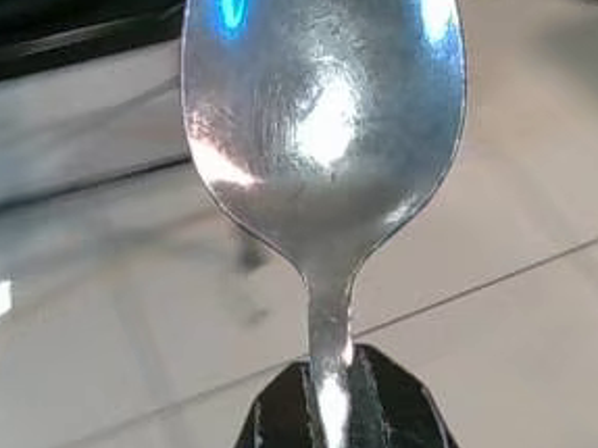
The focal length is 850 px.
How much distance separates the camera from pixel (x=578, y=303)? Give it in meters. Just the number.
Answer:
1.019
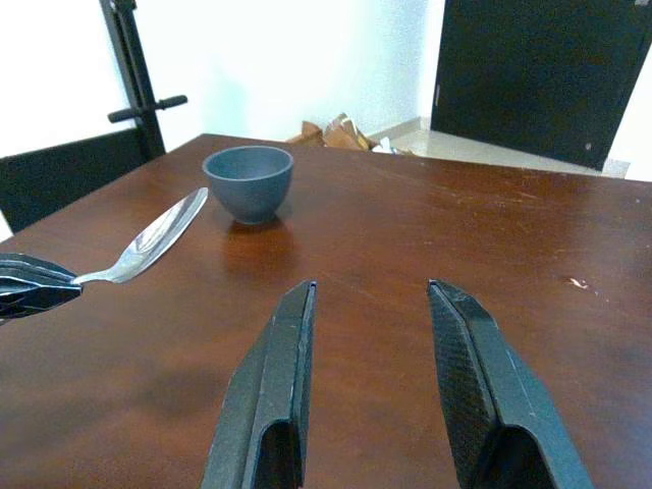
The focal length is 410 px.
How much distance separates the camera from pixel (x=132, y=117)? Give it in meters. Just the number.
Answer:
1.202
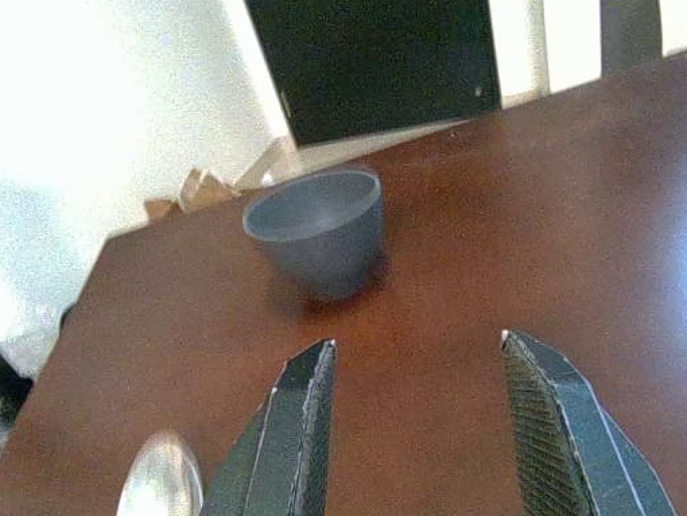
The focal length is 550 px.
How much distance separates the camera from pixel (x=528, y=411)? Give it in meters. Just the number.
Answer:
0.089
